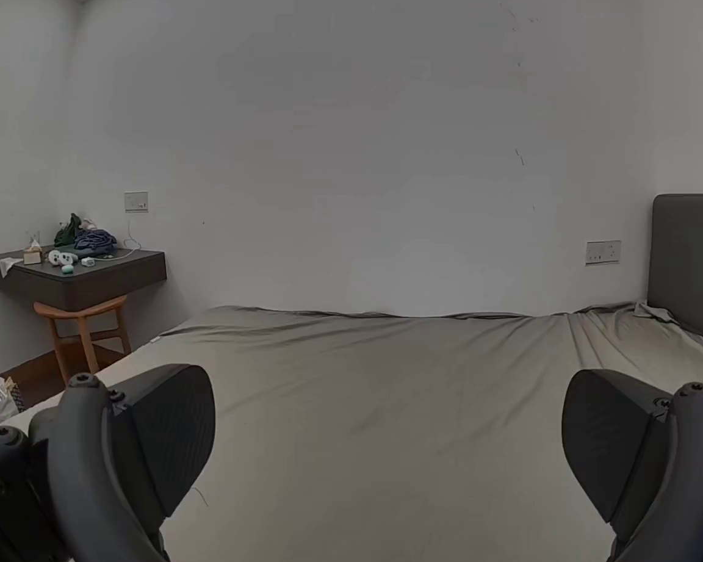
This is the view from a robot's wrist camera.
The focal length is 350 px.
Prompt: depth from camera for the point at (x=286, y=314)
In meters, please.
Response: About 1.464 m.

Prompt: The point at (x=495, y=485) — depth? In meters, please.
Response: It's 0.532 m away.

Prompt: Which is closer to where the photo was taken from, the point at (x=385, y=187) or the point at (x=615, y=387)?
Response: That would be the point at (x=615, y=387).

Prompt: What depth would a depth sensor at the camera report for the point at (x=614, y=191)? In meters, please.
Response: 1.125 m, roughly.

